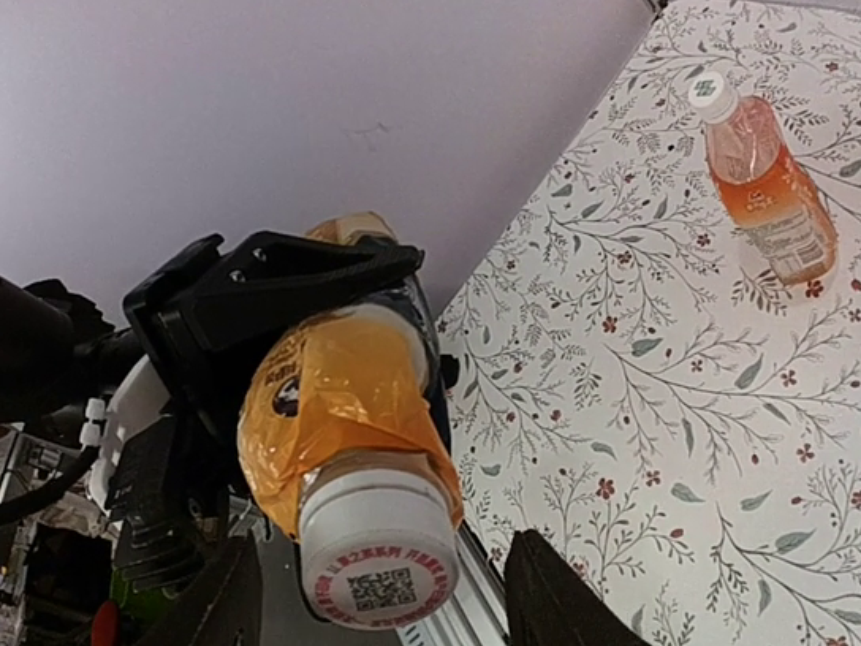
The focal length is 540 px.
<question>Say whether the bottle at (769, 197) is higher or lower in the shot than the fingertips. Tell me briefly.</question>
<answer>The bottle at (769, 197) is higher in the shot.</answer>
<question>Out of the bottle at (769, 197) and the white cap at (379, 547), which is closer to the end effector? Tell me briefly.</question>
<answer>Nearer: the white cap</answer>
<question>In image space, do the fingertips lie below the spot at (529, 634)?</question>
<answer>No</answer>
